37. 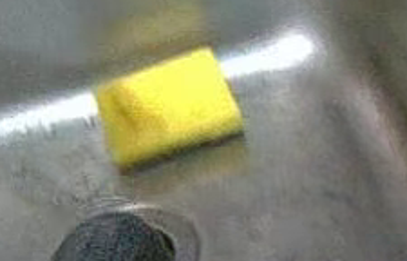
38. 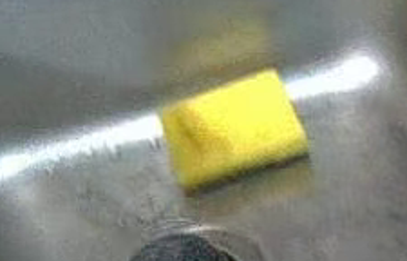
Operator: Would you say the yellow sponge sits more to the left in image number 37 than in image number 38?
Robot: Yes
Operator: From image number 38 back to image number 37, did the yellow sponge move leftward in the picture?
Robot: Yes
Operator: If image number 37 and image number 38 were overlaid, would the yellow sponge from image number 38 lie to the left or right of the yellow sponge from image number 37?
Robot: Right
